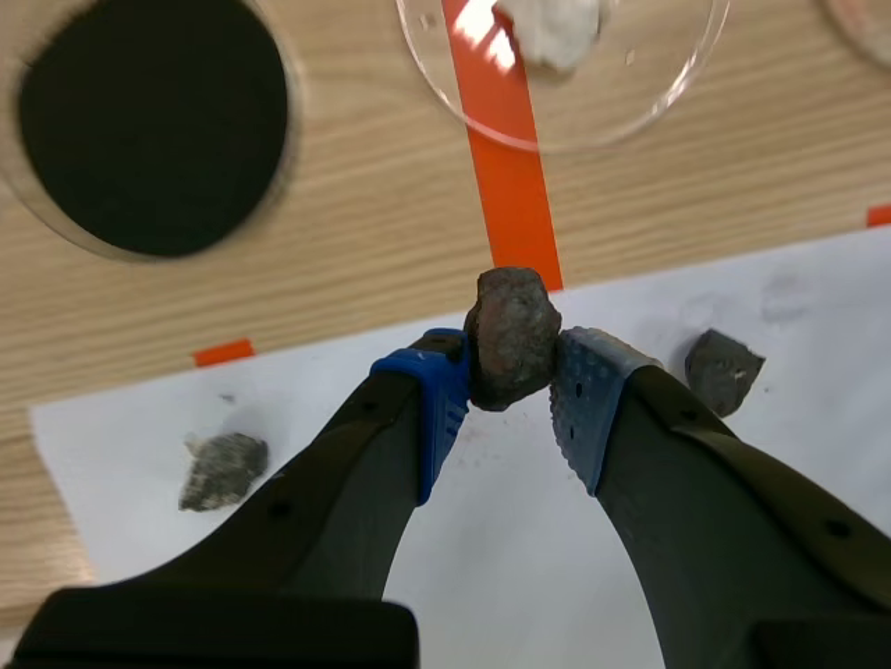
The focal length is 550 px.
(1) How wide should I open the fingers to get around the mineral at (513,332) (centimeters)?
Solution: Around 2.2 cm
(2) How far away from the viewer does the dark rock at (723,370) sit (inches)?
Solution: Around 6.4 in
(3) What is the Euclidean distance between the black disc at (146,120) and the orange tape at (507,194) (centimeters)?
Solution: Around 10.9 cm
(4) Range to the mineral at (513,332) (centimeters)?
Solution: Around 13.6 cm
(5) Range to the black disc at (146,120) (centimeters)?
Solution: Around 16.0 cm
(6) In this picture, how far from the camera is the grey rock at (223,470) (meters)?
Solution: Around 0.167 m
